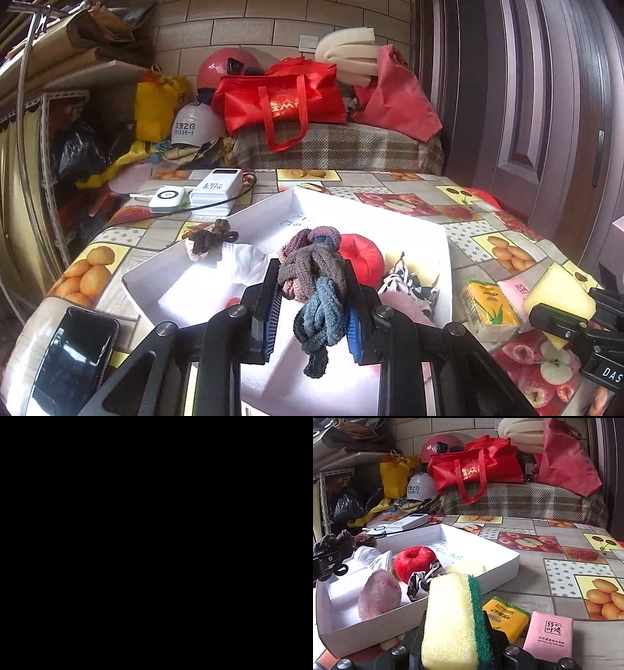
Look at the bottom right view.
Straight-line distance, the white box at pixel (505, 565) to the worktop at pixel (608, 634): 18 cm.
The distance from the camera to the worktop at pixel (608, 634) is 17 cm.
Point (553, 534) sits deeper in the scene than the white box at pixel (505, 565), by 24 cm.
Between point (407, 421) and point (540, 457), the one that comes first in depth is point (540, 457).
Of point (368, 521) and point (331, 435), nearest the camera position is point (331, 435).
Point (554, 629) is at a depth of 16 cm.
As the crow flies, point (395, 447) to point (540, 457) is 94 cm.
